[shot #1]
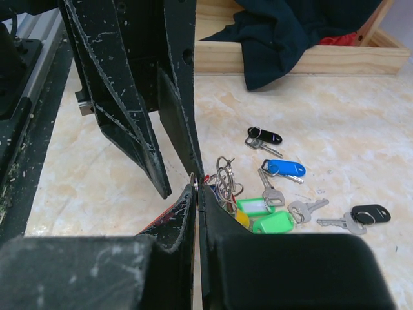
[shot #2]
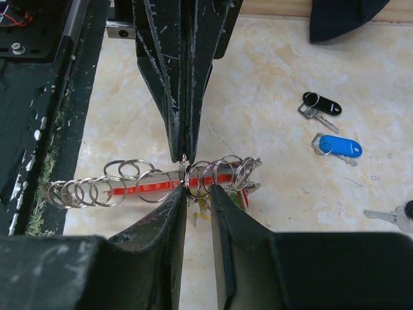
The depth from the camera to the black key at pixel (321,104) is 297 millimeters.
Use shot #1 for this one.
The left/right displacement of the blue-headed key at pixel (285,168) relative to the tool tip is 101 millimeters to the right.
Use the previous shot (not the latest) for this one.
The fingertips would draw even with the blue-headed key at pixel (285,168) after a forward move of 107 millimeters.
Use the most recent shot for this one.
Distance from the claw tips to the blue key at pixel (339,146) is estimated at 197 millimeters.
